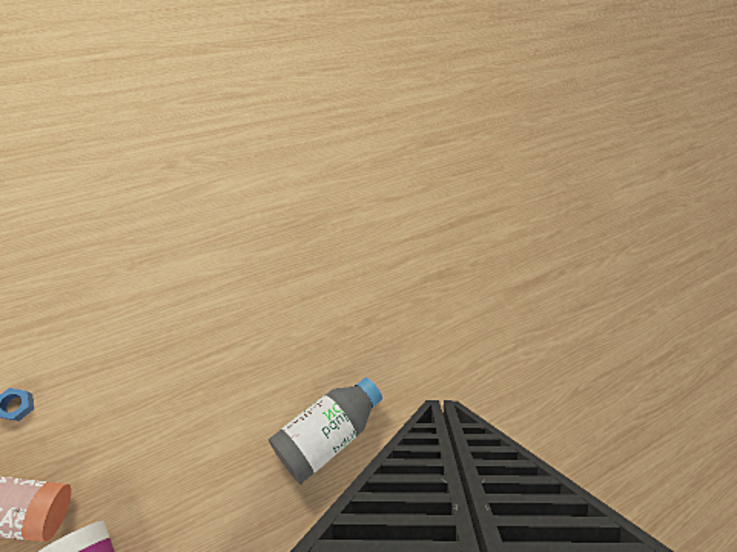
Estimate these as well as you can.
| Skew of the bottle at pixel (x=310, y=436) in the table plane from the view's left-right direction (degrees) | 40 deg |
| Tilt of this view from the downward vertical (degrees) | 28 deg |
